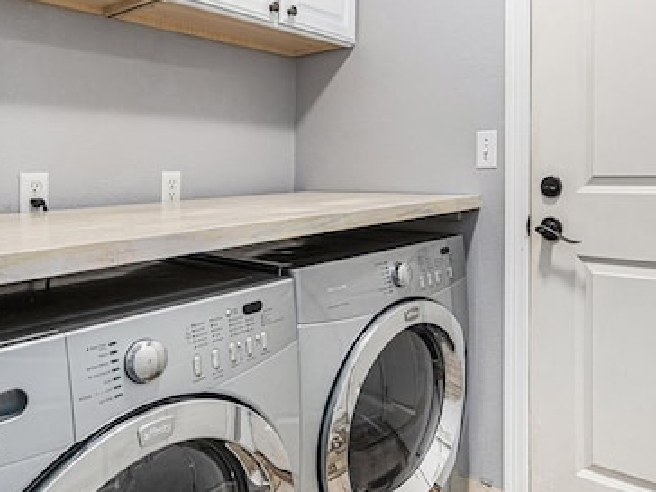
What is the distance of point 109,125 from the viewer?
1660 mm

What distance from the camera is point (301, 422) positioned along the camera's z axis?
117 cm

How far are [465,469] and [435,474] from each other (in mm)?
275

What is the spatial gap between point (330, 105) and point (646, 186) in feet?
3.71

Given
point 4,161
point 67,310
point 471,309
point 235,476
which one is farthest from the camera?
point 471,309

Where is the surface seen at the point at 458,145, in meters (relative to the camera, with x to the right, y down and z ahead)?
(0.43, -0.33, 1.75)

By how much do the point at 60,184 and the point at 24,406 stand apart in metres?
0.95

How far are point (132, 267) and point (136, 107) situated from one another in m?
0.61

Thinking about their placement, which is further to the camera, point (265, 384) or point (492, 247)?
point (492, 247)

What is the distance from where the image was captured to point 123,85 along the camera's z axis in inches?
66.1

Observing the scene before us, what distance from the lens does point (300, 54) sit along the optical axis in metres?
2.13

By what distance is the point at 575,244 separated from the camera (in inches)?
61.0

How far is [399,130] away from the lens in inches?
74.8

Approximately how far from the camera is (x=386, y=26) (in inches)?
74.5

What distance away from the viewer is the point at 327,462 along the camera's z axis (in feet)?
4.00

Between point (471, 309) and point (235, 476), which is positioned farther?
point (471, 309)

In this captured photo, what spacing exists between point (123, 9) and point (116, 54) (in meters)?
0.15

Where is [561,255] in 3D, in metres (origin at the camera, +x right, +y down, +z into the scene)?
(0.68, 0.02, 1.59)

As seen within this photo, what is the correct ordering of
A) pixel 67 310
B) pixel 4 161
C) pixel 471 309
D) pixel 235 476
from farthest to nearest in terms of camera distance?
pixel 471 309 > pixel 4 161 > pixel 235 476 > pixel 67 310

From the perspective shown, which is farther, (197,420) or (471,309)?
(471,309)

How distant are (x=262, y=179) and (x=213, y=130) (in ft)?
0.90

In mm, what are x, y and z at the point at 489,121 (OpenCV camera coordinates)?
(505, -389, 1677)

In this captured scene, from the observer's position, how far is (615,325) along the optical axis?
59.3 inches
